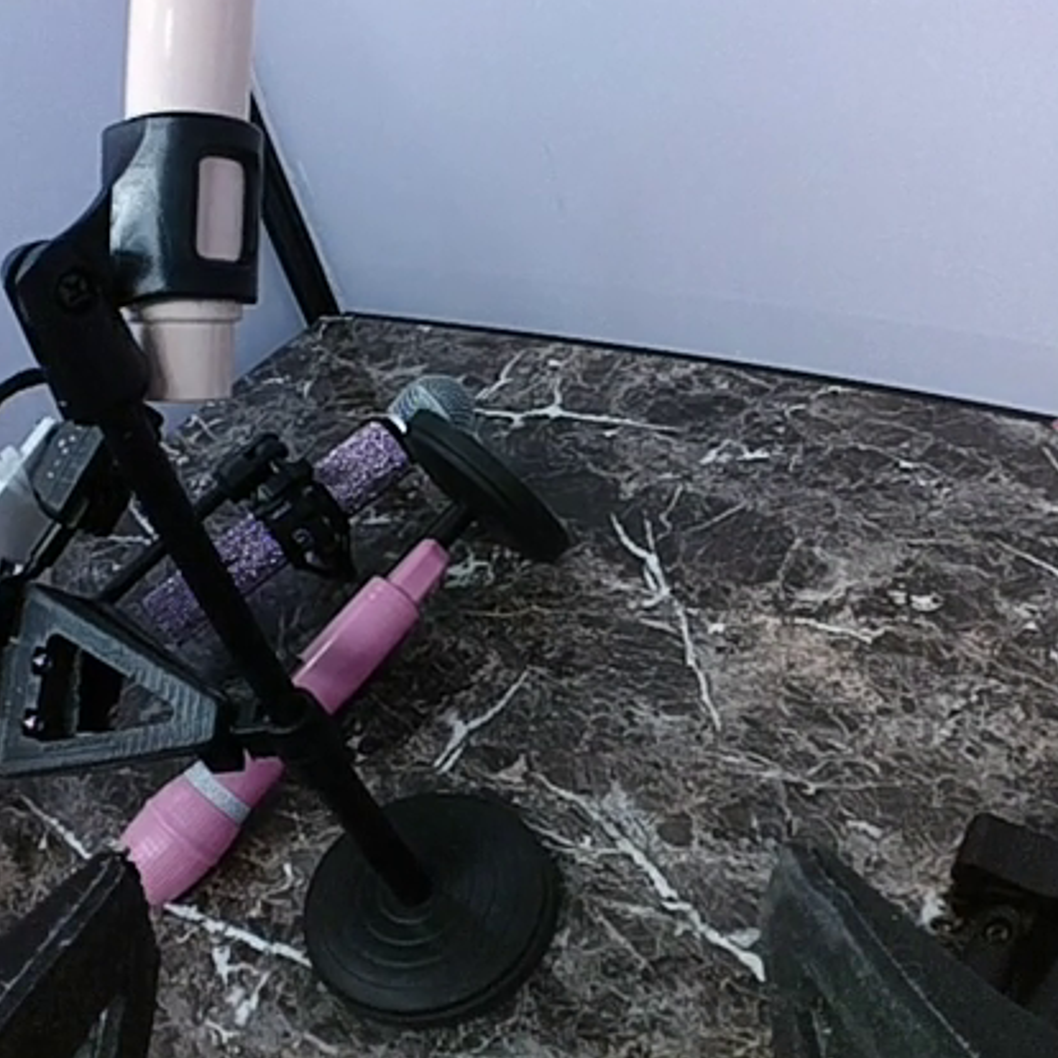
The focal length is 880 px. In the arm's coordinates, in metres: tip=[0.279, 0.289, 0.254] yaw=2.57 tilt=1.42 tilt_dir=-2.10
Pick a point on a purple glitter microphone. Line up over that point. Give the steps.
Purple glitter microphone: at (369, 461)
Where the gripper would land: below the image
Offset right in the image ≈ -0.108 m
Offset up in the image ≈ 0.387 m
Image right, in the arm's axes = (cos(yaw), sin(yaw)) = (cos(2.57), sin(2.57)) = (-0.841, 0.541)
Image up, in the arm's axes = (-sin(yaw), cos(yaw)) = (-0.541, -0.841)
Move = offset right * image right + offset up * image up = -0.108 * (-0.841, 0.541) + 0.387 * (-0.541, -0.841) = (-0.119, -0.384) m
Goal = tip + move = (0.279, 0.289) + (-0.119, -0.384) = (0.160, -0.095) m
Length of the move = sqrt((-0.119)^2 + (-0.384)^2) = 0.402 m
Lined up to begin with (within 0.02 m)? 0.402 >= 0.02, so no
